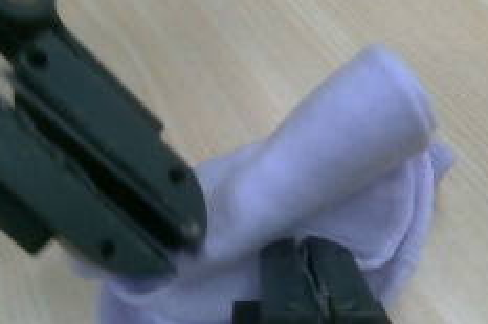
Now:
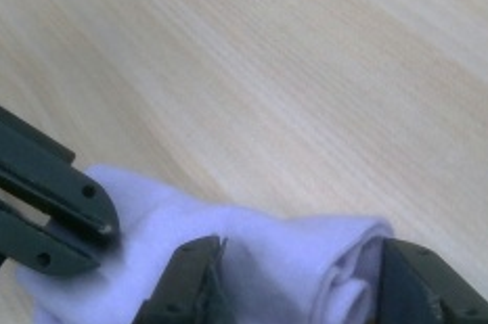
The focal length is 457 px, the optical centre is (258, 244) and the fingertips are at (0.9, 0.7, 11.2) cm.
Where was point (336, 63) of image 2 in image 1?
[462, 74]
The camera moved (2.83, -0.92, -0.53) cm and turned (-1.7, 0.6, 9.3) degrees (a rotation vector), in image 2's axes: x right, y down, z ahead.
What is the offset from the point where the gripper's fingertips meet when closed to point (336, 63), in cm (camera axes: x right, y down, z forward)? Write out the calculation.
Same point in image 1: (462, 74)
Lens distortion: small
With the camera's turn undone = (462, 74) rotated by (1.7, -0.6, -9.3) degrees = (427, 28)
Parallax in x = 427 − 336 = 91 px
Pixels from centre = 427 − 258 = 169 px
Depth = (focal length × move right − pixels from centre × move ahead) / parallax = (457 × 2.83 − 169 × (-0.53)) / 91 = (1293.31 − (-89.57)) / 91 = 1382.88 / 91 = 15.2 cm
Right of the camera = (x − centre x) × depth / focal length = (336 − 258) × 15.2 / 457 = 2.6 cm
Down from the camera = (y − centre y) × depth / focal length = (63 − 244) × 15.2 / 457 = -6.0 cm
From the fingertips = (right, down, depth) − fingertips = (2.6, -6.0, 15.2) − (0.9, 0.7, 11.2) = (1.7, -6.7, 4.0) cm
Would closing now pinch that exact spot? no
